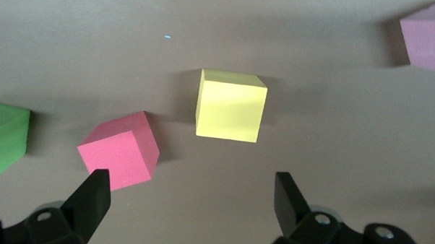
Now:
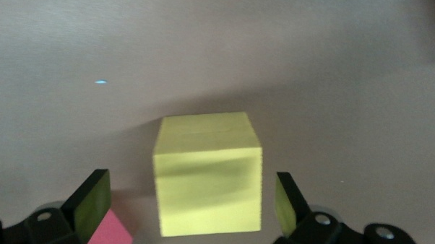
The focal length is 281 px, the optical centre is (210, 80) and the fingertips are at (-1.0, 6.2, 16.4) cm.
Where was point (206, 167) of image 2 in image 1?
[233, 93]
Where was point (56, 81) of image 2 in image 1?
[137, 31]
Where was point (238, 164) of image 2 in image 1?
[252, 95]
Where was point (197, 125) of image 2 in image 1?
[226, 74]
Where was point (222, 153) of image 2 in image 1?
[244, 87]
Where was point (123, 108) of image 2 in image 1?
[178, 57]
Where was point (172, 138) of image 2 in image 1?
[213, 76]
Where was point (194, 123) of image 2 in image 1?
[224, 73]
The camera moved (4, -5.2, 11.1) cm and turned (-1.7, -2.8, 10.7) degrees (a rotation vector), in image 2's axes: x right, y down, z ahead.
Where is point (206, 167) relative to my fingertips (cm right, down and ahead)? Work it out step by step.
In image 1: (233, 93)
Lens distortion: small
With the camera's turn undone = (233, 93) rotated by (1.7, 2.8, -10.7) degrees = (248, 79)
Disparity in y = 79 - 167 = -88 px
Pixels from centre = 79 - 80 = -1 px
Depth = (focal length · move down - pixels from centre · move ahead) / disparity = (281 · (-5.2) - (-1) · 11.1) / (-88) = (-1461.2 - (-11.1)) / (-88) = -1450.1 / (-88) = 16.5 cm
Right of the camera = (x - centre x) · depth / focal length = (206 - 210) · 16.5 / 281 = -0.2 cm
Down from the camera = (y - centre y) · depth / focal length = (167 - 80) · 16.5 / 281 = 5.1 cm
From the fingertips = (right, down, depth) - fingertips = (-0.2, 5.1, 16.5) - (-1.0, 6.2, 16.4) = (0.8, -1.1, 0.1) cm
Between the fingers? maybe
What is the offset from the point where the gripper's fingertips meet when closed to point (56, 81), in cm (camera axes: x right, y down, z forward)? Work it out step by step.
In image 1: (137, 31)
Lens distortion: small
With the camera's turn undone = (137, 31) rotated by (1.7, 2.8, -10.7) degrees = (143, 36)
Disparity in x = 143 - 56 = 87 px
Pixels from centre = 143 - 210 = -67 px
Depth = (focal length · move right - pixels from centre · move ahead) / disparity = (281 · 4 - (-67) · 11.1) / 87 = (1124 - (-743.7)) / 87 = 1867.7 / 87 = 21.5 cm
Right of the camera ≈ -12.0 cm
Down from the camera ≈ 0.1 cm
From the fingertips = (right, down, depth) - fingertips = (-12.0, 0.1, 21.5) - (-1.0, 6.2, 16.4) = (-11.0, -6.1, 5.1) cm
Between the fingers? no
